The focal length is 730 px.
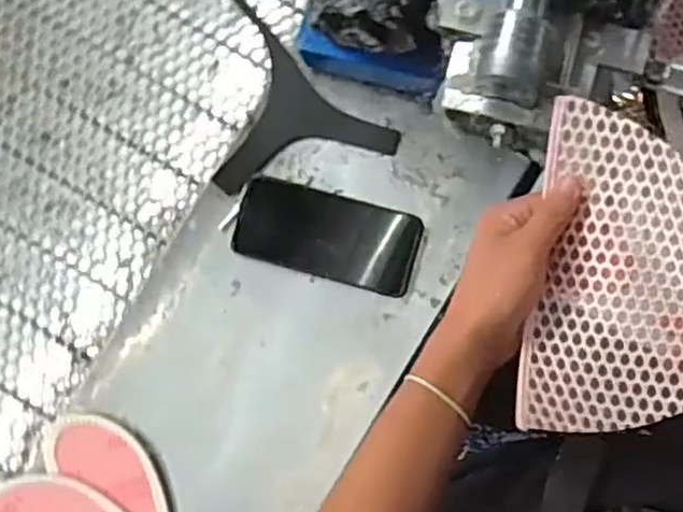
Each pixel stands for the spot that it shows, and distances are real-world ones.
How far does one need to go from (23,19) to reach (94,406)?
0.391 metres

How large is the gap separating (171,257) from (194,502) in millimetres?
226

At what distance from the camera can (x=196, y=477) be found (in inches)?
27.13

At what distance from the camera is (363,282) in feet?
2.229

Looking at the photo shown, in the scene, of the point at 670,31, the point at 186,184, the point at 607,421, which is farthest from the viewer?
the point at 186,184

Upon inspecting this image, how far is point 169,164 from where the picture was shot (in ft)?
2.485

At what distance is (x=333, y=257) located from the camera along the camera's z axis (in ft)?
2.260

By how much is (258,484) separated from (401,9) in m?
0.429

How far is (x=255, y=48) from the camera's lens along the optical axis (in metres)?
0.754

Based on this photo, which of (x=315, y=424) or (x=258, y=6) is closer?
(x=315, y=424)

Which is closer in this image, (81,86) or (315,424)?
(315,424)

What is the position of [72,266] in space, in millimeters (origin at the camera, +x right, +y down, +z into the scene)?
(-254, 12, 760)

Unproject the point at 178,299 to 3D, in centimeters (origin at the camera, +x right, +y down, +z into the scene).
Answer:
(-14.5, 4.1, 70.1)

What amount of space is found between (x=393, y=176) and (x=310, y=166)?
7.8 cm

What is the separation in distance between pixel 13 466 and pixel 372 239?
40.9cm

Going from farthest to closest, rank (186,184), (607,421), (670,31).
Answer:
(186,184) → (670,31) → (607,421)

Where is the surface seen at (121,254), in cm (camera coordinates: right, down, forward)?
(-20.9, 0.0, 75.7)

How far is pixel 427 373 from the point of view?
16.53 inches

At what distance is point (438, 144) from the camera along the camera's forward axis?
0.682 meters

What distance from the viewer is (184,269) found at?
702mm

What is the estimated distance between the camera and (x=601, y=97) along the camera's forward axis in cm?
64.6

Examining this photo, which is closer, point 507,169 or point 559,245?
point 559,245

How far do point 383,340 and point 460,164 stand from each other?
0.590 ft
